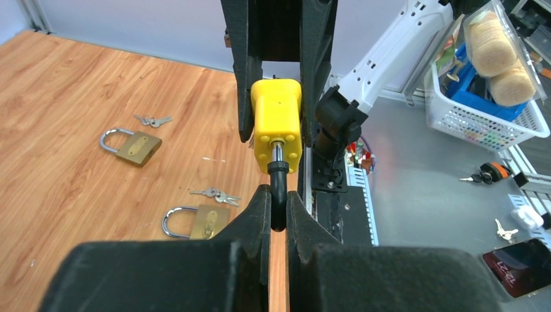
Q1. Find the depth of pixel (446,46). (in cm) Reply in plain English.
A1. Pixel (446,46) lies at roughly 70.6 cm from the camera.

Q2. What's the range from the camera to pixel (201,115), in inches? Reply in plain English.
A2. From where the picture was taken, pixel (201,115) is about 23.8 in away.

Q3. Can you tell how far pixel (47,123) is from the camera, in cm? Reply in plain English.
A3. The range from the camera to pixel (47,123) is 51.6 cm.

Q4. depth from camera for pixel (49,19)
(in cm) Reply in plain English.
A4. Seen from the camera, pixel (49,19) lies at a depth of 73.3 cm.

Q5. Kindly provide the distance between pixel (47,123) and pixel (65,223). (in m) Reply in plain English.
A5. Pixel (65,223) lies at a distance from pixel (47,123) of about 0.227 m.

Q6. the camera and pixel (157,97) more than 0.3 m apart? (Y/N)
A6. Y.

